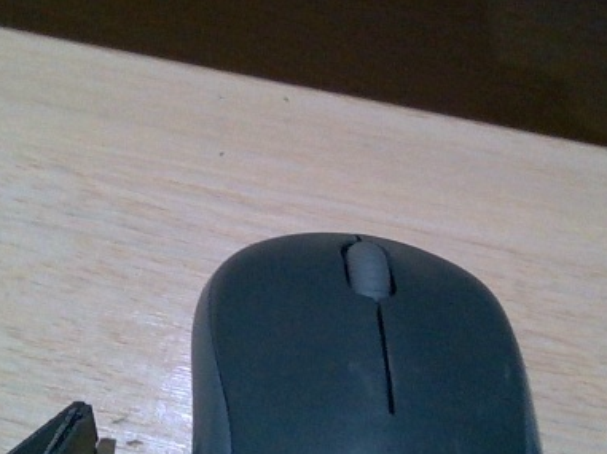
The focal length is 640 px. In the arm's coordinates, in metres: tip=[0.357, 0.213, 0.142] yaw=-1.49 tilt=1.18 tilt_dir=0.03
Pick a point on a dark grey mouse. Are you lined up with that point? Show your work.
Dark grey mouse: pixel (368, 438)
Going straight down, the gripper lands at: (346, 428)
Error right in the picture ≈ 0.000 m
Error up in the picture ≈ -0.007 m
Picture right, in the arm's axes = (cos(yaw), sin(yaw)) = (cos(-1.49), sin(-1.49)) = (0.081, -0.997)
Picture up, in the arm's axes = (-sin(yaw), cos(yaw)) = (0.997, 0.081)
Move = error right · picture right + error up · picture up = 0.000 · (0.081, -0.997) + (-0.007) · (0.997, 0.081) = (-0.007, -0.001) m
Target = tip + move = (0.357, 0.213) + (-0.007, -0.001) = (0.350, 0.212) m
Length of the move = √((-0.007)² + (-0.001)²) = 0.007 m
Lined up (within 0.02 m)? 0.007 < 0.02, so yes
